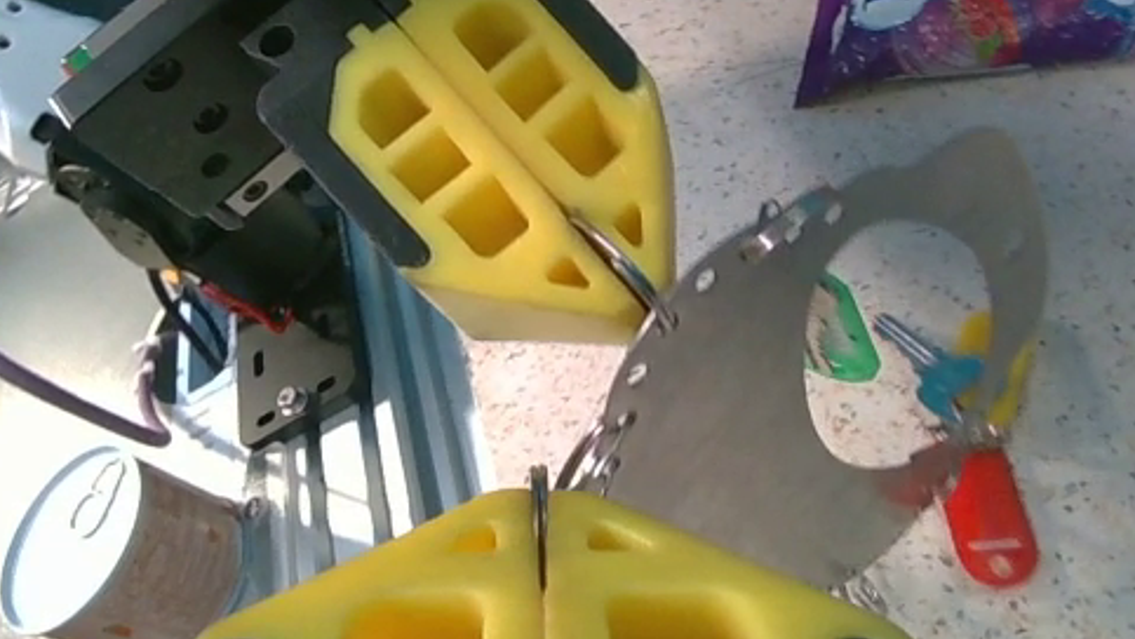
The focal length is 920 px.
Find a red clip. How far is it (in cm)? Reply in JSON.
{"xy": [990, 529], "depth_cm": 26.5}
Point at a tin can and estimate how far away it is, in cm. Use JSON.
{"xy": [123, 560], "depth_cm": 34.2}
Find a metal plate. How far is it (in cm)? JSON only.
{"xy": [708, 447], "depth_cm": 16.0}
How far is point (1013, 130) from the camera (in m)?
0.346
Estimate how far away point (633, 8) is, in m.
0.497
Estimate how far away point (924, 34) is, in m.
0.364
